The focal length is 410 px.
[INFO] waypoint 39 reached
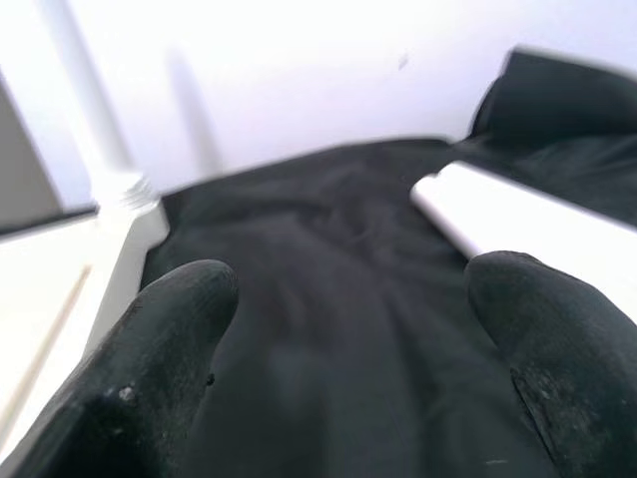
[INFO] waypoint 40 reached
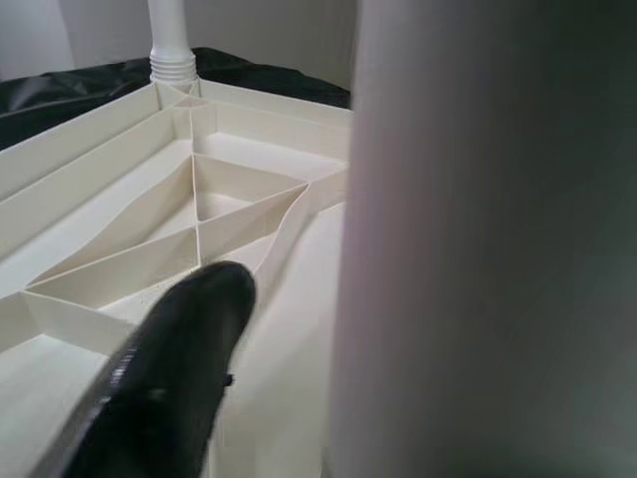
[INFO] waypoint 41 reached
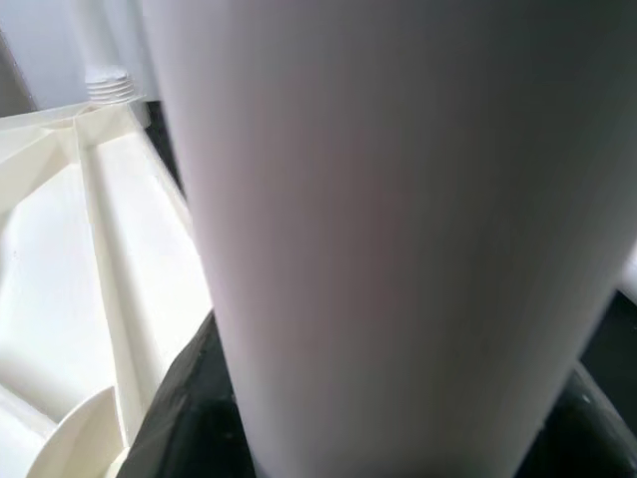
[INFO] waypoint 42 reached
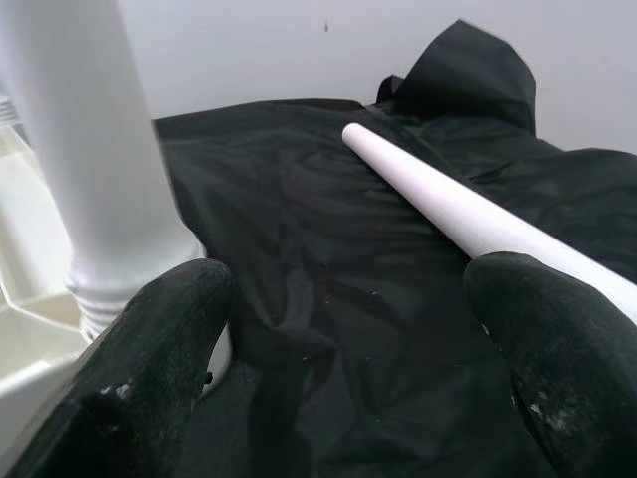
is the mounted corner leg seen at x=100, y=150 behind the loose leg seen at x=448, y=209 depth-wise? nope
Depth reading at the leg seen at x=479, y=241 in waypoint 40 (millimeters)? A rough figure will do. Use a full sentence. Relative to the camera, the leg seen at x=479, y=241 in waypoint 40 sits at a depth of 51 mm.
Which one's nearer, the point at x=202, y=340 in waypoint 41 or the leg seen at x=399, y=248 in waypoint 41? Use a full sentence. Comparing the point at x=202, y=340 in waypoint 41 and the leg seen at x=399, y=248 in waypoint 41, the smaller distance from the camera belongs to the leg seen at x=399, y=248 in waypoint 41.
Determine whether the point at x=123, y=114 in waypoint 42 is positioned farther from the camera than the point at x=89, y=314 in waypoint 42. nope
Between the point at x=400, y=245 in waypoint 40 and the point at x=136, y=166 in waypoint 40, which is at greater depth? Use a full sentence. Ranking the point at x=400, y=245 in waypoint 40 and the point at x=136, y=166 in waypoint 40 by depth, the farther comes out as the point at x=136, y=166 in waypoint 40.
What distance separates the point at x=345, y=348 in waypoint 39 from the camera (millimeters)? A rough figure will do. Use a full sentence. The point at x=345, y=348 in waypoint 39 has a depth from the camera of 218 mm.
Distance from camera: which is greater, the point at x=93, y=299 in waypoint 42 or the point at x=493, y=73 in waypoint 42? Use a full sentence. In terms of distance to the camera, between the point at x=93, y=299 in waypoint 42 and the point at x=493, y=73 in waypoint 42 the larger belongs to the point at x=493, y=73 in waypoint 42.
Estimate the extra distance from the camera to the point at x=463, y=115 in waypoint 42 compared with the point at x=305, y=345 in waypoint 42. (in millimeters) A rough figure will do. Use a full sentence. The depth offset of the point at x=463, y=115 in waypoint 42 relative to the point at x=305, y=345 in waypoint 42 is 237 mm.
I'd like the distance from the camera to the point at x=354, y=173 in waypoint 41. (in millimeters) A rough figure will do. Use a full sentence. The point at x=354, y=173 in waypoint 41 appears at a camera distance of 43 mm.
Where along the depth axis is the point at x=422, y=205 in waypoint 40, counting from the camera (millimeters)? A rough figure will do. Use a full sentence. The depth of the point at x=422, y=205 in waypoint 40 is 59 mm.
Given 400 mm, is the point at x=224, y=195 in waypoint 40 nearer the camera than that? yep
